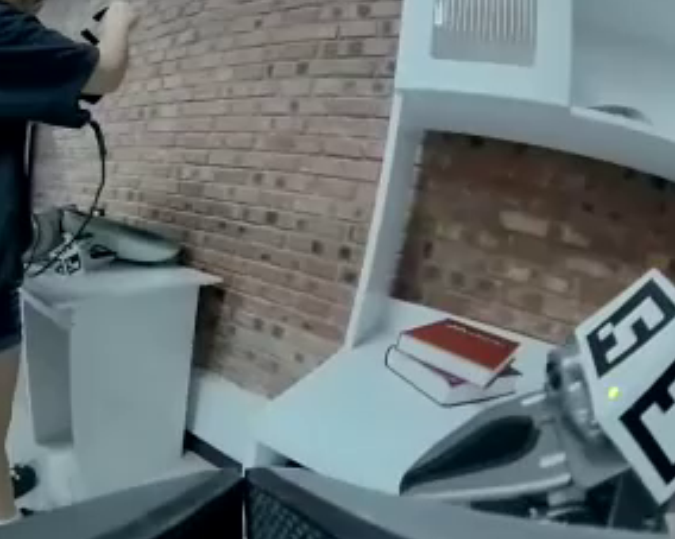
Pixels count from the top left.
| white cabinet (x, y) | column 110, row 359 |
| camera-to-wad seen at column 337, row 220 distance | Not in the image. |
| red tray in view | No. |
